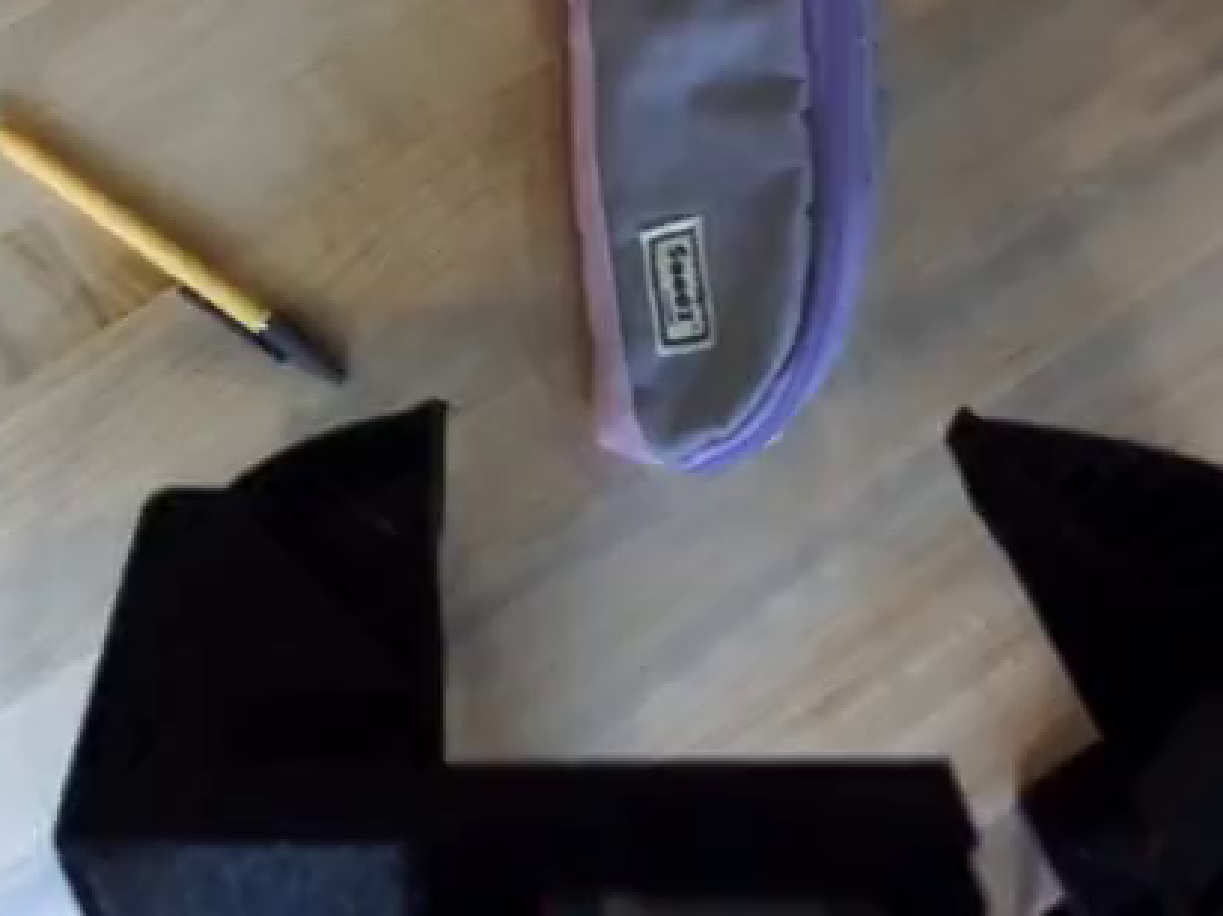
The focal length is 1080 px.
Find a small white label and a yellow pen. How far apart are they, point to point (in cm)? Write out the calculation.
Small white label: pixel (671, 242), depth ≈ 34.0 cm
Yellow pen: pixel (206, 289), depth ≈ 36.7 cm
Gap in the image plane ≈ 15.2 cm
Depth gap = 36.7 - 34.0 = 2.7 cm
Total distance = √(gap in the image plane² + depth gap²) = √(15.2² + 2.7²) = 15.4 cm
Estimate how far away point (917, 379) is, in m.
0.399
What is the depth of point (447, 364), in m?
0.383
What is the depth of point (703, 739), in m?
0.387
